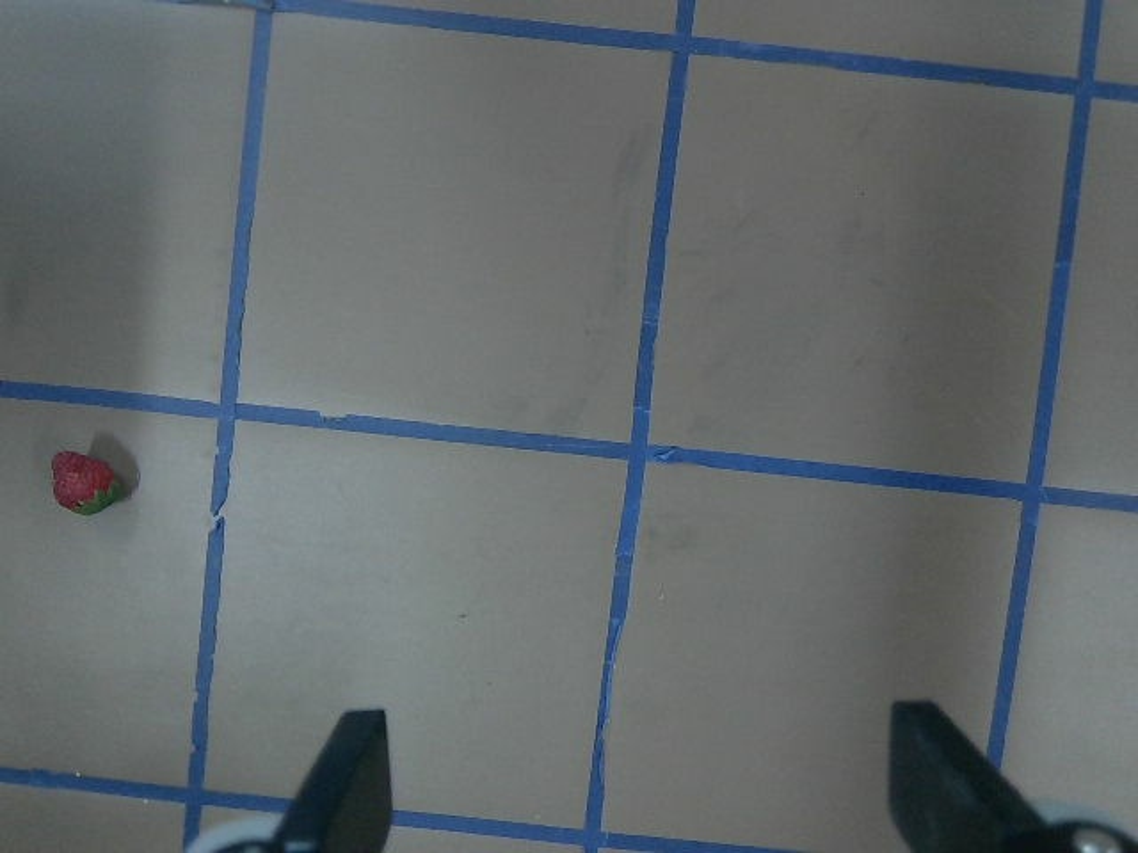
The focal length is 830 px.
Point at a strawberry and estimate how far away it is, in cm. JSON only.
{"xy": [84, 480], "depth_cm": 45.9}
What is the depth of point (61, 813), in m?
0.50
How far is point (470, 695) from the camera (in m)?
0.49
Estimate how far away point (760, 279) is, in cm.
48.0
